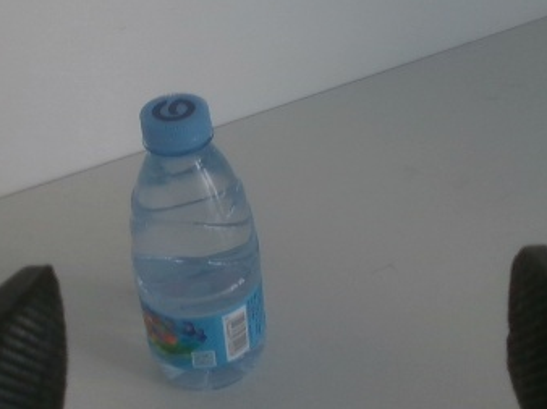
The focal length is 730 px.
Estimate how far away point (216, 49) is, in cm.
59.9
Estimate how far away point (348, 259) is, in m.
0.503
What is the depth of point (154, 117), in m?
0.341
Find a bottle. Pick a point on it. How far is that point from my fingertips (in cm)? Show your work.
Where the fingertips would meet: at (293, 312), depth ≈ 11.9 cm
Bottle: at (195, 236), depth ≈ 35.1 cm
Ahead = object depth − fingertip depth = 35.1 − 11.9 = 23.2 cm
Right of the fingertips ≈ -3.9 cm
Down from the fingertips ≈ 2.4 cm
Total distance = √(ahead² + right² + down²) = √(23.2² + (-3.9)² + 2.4²) = 23.6 cm
